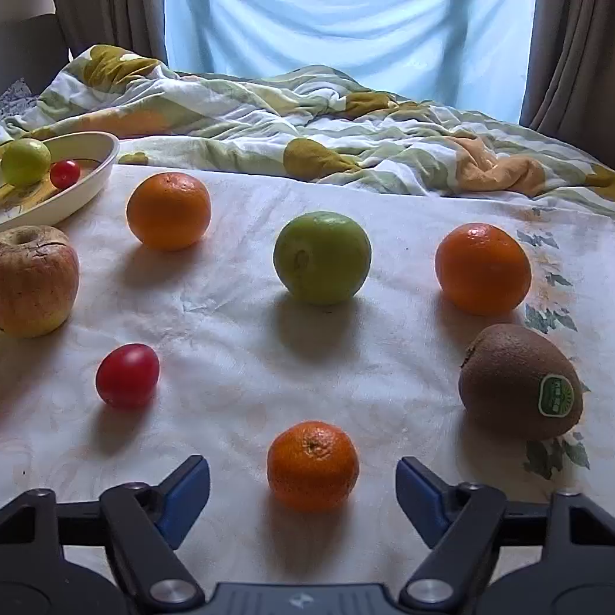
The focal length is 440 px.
What's the distance to the rumpled floral blanket located at <353, 135> from the camera position? Report lengths in cm. Roughly is fine.
86 cm.
I'm about to grab the green fruit located at <322, 257>. How wide is it? Report lengths in cm. Roughly is fine.
5 cm.
Need depth of the red tomato located at <127, 376> from the camera. Report lengths in cm. Roughly is fine.
19 cm.
Please tell me the depth of the kiwi located at <520, 382> as seen from the camera. Report lengths in cm. Roughly is fine.
16 cm.
